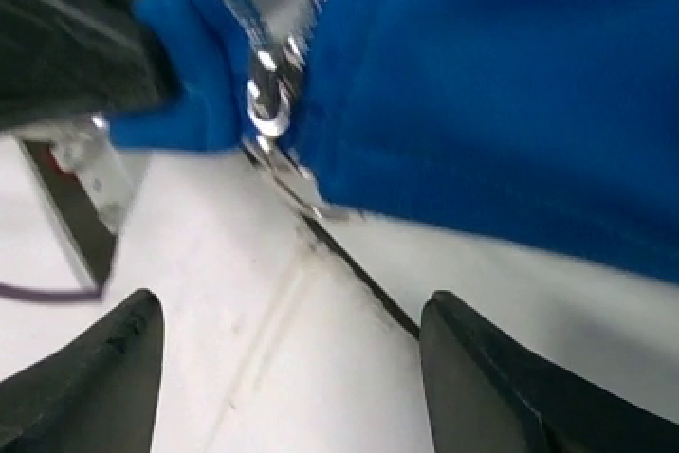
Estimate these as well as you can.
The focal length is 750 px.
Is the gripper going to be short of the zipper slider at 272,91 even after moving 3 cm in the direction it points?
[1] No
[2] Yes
[1] No
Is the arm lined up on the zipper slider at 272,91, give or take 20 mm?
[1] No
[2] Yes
[1] No
